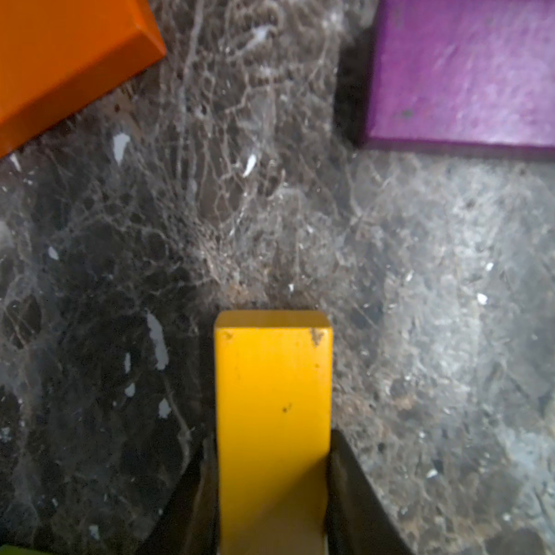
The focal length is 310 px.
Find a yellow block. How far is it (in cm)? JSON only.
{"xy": [271, 345], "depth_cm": 7.6}
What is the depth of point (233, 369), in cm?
7.7
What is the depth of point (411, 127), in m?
0.068
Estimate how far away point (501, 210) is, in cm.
8.1
